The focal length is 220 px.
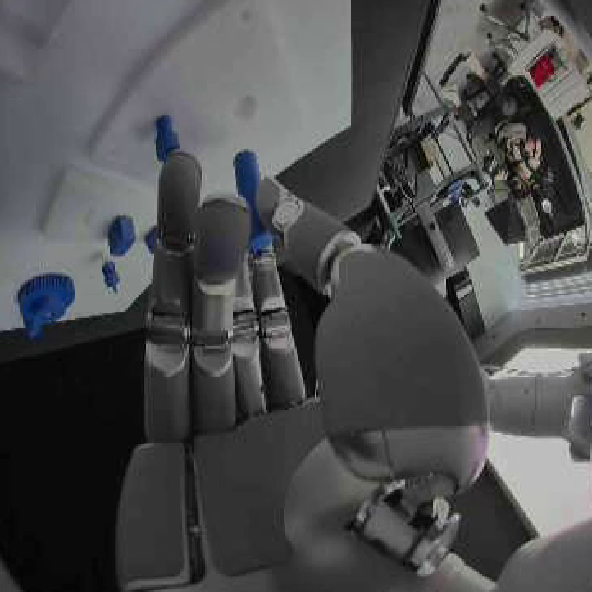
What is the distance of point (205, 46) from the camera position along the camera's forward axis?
73mm

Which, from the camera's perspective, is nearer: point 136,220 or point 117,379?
point 136,220

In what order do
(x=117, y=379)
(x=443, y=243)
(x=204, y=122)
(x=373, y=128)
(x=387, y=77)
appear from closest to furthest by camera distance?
(x=204, y=122)
(x=387, y=77)
(x=373, y=128)
(x=117, y=379)
(x=443, y=243)

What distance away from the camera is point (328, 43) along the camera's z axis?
102 millimetres

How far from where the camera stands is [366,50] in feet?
0.39

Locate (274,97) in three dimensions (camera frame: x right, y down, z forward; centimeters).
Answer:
(-1.6, -10.9, 12.6)

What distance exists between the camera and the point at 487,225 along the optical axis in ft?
8.64

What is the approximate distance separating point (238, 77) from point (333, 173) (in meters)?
0.22

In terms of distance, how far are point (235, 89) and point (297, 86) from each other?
48 millimetres

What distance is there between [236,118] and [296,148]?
8.3cm

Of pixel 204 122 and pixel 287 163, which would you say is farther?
pixel 287 163

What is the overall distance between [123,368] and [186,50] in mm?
493

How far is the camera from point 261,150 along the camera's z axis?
0.17 m

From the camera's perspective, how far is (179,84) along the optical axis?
82mm

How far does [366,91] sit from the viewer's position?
0.539 ft

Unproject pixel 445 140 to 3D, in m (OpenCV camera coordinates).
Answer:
(2.204, -1.823, 2.458)

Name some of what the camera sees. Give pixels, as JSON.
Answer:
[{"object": "blue peg", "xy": [253, 202]}]

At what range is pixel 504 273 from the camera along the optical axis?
2649 millimetres
